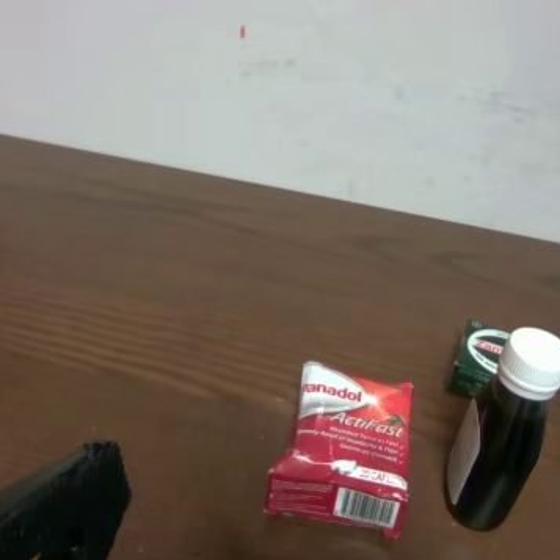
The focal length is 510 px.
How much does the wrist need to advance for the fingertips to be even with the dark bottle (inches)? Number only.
4
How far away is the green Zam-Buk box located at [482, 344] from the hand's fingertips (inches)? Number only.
11
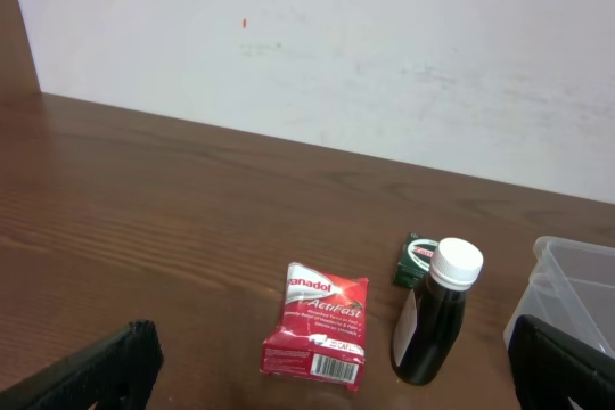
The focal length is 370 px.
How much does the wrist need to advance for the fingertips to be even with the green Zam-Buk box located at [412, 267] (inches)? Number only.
9
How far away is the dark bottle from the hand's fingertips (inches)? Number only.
7
